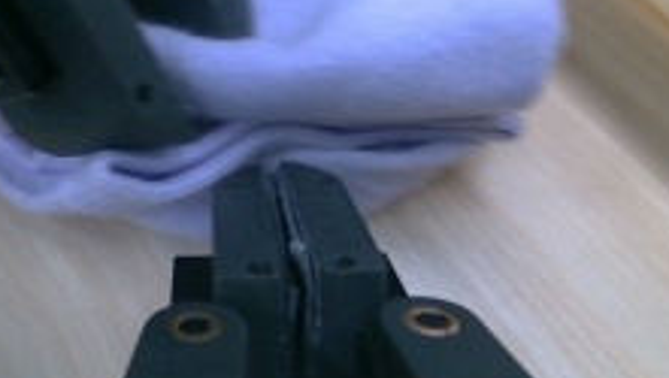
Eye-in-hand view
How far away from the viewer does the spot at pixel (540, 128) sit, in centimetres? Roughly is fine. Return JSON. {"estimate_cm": 13}
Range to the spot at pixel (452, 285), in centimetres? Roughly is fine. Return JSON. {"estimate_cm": 12}
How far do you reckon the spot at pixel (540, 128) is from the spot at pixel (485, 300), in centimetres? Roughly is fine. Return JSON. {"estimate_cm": 4}
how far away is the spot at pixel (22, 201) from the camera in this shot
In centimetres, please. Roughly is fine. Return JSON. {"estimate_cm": 10}
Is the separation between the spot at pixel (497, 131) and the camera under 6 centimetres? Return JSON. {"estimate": false}
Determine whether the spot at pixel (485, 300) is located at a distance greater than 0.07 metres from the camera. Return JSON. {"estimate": true}
